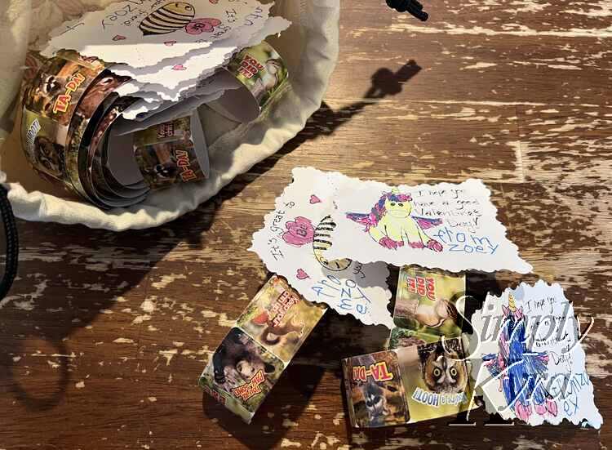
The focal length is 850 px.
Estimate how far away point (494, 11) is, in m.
0.415
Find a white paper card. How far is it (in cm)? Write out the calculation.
Pixel: (422, 227)
Edges: (334, 216), (515, 245)
Apparent size = sqrt((515 - 334)^2 + (245 - 216)^2) = 183 px
Actual size ≈ 7.3 cm
Distance from the camera = focal length * actual size / apparent size = 850 * 7.3 / 183 = 33.9 cm
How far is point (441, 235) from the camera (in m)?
0.336
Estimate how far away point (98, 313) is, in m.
0.342
